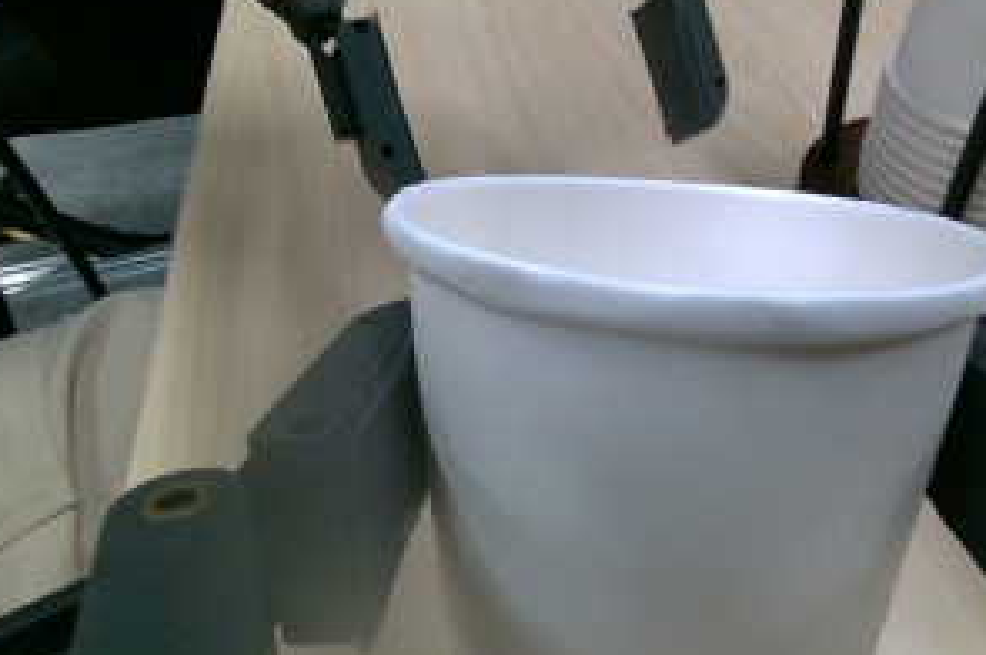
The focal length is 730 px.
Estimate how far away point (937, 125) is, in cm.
20.8
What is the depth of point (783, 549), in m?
0.063
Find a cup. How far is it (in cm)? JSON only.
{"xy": [690, 342], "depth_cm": 5.4}
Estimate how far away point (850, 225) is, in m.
0.094
